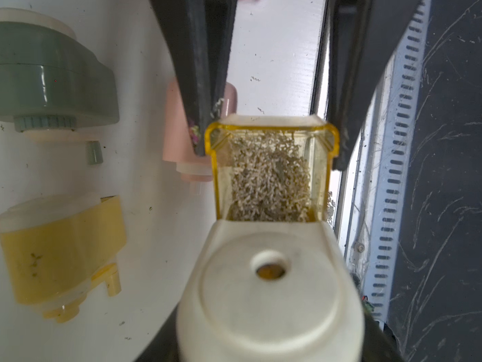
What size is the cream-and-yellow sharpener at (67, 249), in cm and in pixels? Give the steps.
Actual span: about 7.8 cm
Edge pixels: (53, 195), (81, 302)
Apparent span = sqrt((81 - 53)^2 + (302 - 195)^2) = 111 px
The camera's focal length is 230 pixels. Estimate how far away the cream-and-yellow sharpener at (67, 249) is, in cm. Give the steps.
Distance = focal length * actual span / apparent span = 230 * 7.8 / 111 = 16.2 cm
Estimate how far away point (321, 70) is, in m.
0.27
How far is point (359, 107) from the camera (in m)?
0.07
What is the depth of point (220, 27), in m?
0.09
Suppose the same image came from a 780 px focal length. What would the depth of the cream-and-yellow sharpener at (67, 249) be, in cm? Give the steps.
Distance = focal length * actual span / apparent span = 780 * 7.8 / 111 = 54.8 cm
